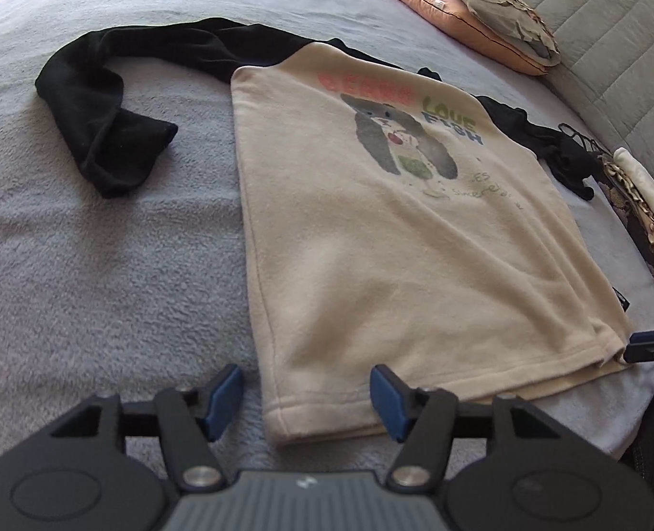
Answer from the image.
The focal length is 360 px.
the point at 201,41 z-depth:
288 mm
the point at 329,335 camera distance:
157 mm
viewer distance to the point at 346,83:
316 mm
3D distance between the point at 329,335 and the point at 346,83:
262 mm
deeper object, the point at 142,369 vs the point at 393,280:
The point at 393,280
direct distance the point at 550,141–the point at 142,369:
611 mm
